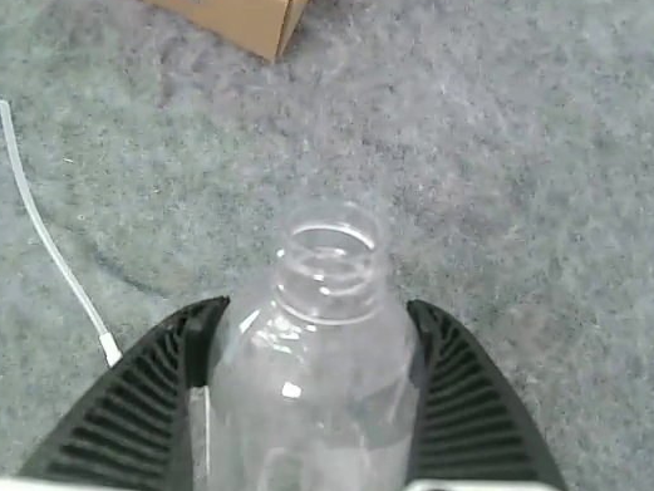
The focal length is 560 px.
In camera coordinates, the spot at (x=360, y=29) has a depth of 242 mm.
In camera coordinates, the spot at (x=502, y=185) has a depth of 246 mm.
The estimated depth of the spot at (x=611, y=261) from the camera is 250 mm.
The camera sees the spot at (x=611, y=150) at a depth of 253 mm.
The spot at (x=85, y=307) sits 221 mm from the camera.
